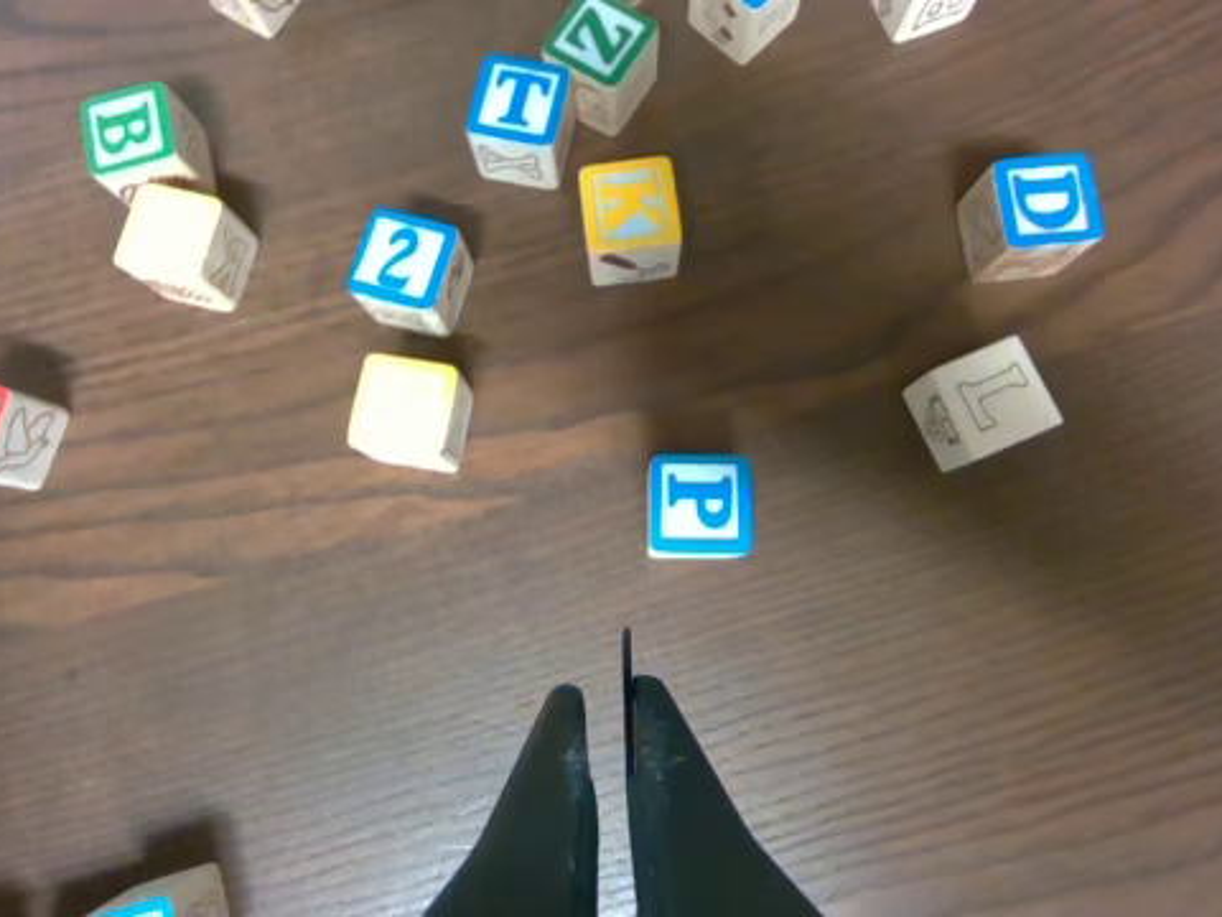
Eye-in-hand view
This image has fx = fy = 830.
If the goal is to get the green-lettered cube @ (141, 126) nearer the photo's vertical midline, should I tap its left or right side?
left

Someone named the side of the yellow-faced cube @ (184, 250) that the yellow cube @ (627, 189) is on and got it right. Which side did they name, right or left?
right

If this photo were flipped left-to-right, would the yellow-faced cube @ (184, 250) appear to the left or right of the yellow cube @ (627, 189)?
right

